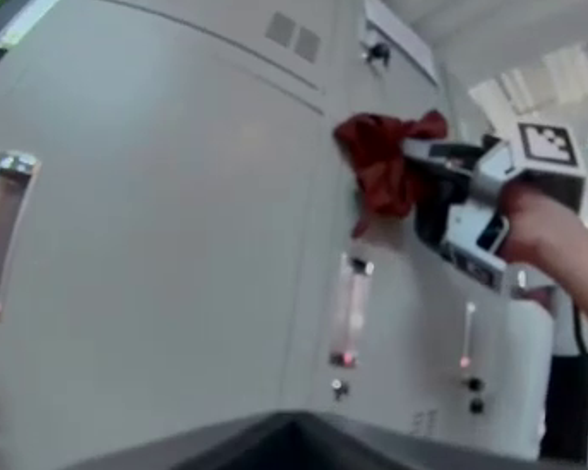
I want to know how far the surface at (204, 340) is from the camera. Answer in mm. Roughly is fine. Leave out the unit. 163
Give the pixel coordinates of the cloth. (386, 162)
depth check: the surface at (314, 155) beyond the surface at (266, 333)? Reply YES or NO. YES
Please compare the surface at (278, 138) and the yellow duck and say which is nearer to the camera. Not in frame
